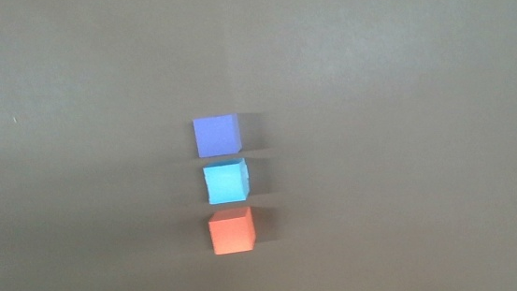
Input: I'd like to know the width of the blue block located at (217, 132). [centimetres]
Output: 6.7 cm
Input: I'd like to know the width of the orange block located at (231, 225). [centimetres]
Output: 7.1 cm
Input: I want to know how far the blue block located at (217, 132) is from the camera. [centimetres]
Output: 55.4 cm
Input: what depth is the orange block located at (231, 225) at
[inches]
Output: 23.5 in
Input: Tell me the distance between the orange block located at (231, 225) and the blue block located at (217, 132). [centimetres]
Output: 15.4 cm
